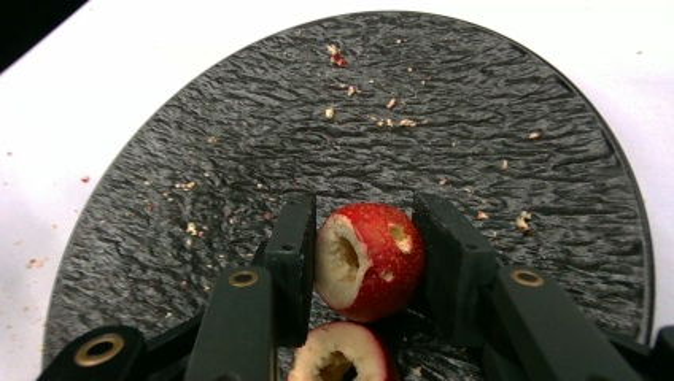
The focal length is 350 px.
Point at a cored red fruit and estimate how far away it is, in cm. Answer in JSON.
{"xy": [369, 257], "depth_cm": 7.6}
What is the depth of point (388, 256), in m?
0.077
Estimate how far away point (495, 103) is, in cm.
12.4
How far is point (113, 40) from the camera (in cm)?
30.4
